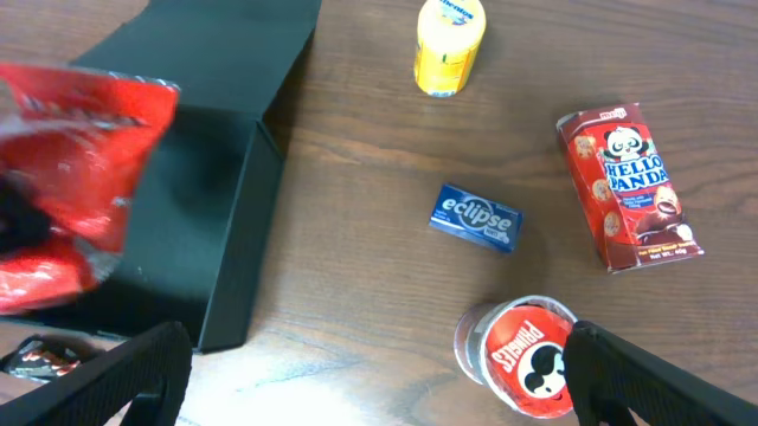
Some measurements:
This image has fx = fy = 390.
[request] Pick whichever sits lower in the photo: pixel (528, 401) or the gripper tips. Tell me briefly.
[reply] Pixel (528, 401) is lower in the photo.
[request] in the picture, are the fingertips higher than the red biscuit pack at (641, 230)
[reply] No.
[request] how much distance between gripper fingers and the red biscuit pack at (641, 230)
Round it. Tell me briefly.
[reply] I'd put it at 31 centimetres.
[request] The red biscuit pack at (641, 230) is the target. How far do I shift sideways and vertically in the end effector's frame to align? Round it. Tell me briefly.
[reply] Move 22 centimetres to the right and 7 centimetres down.
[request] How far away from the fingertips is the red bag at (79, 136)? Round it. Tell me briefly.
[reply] It measures 20 centimetres.
